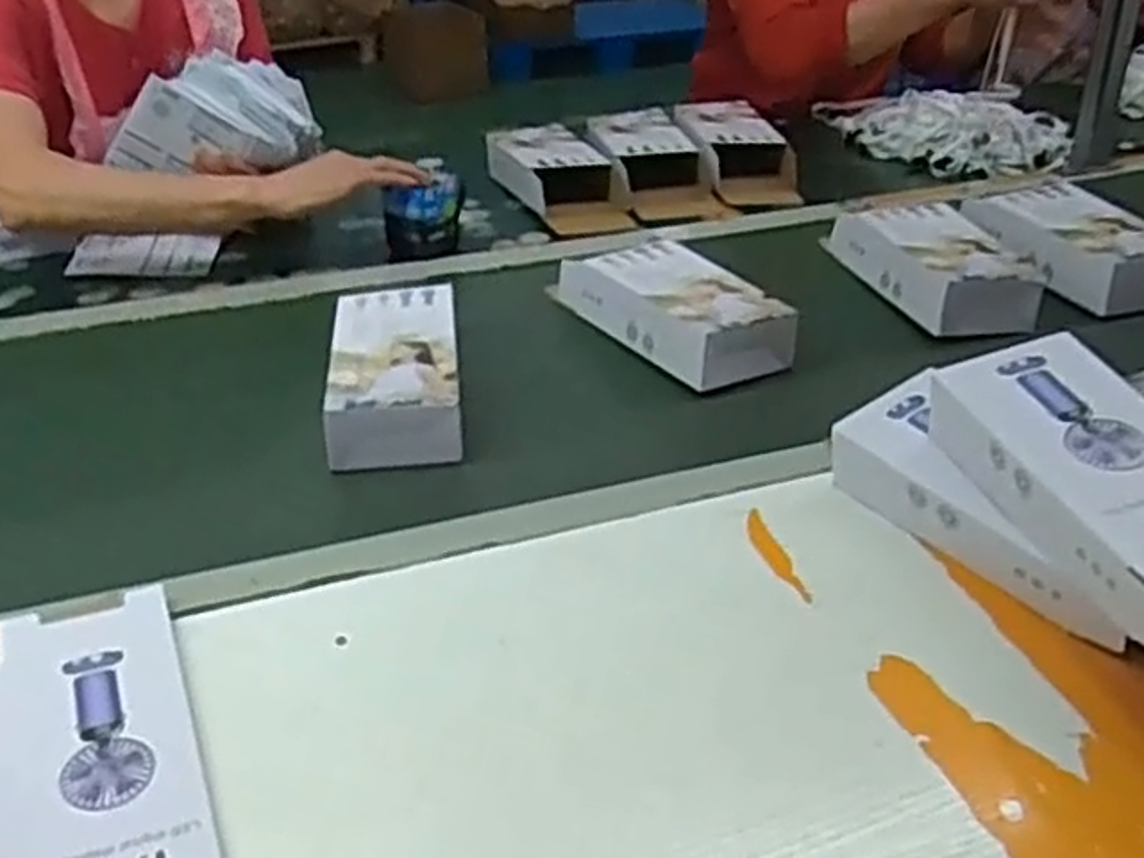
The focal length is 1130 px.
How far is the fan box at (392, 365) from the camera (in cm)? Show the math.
Opposite edges: (392, 288), (392, 468)
Physical size ≈ 14.1 cm
Size in pixels = 468 − 288 = 180 px
Distance = focal length × physical size / size in pixels = 1130 × 14.1 / 180 = 88.5 cm
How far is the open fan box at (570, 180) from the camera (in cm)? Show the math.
Opposite edges: (502, 129), (619, 231)
Physical size ≈ 17.2 cm
Size in pixels = √((619 − 502)² + (231 − 129)²) = 155 px
Distance = focal length × physical size / size in pixels = 1130 × 17.2 / 155 = 125.4 cm
